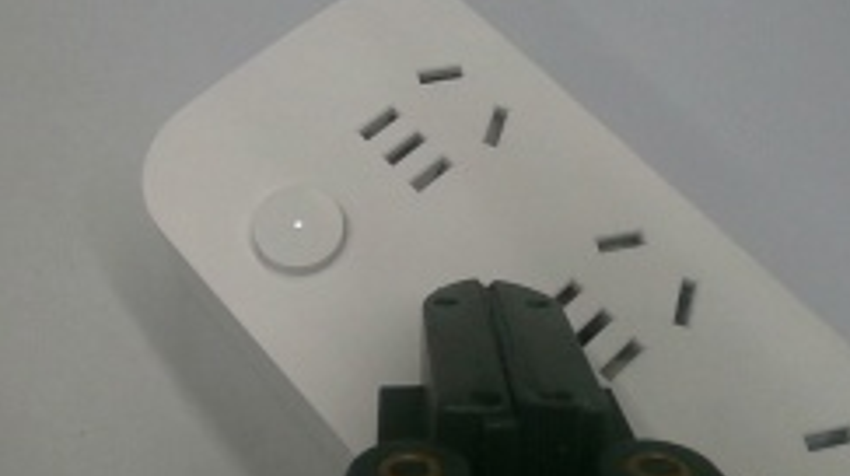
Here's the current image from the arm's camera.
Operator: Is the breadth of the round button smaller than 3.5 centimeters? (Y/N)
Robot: Y.
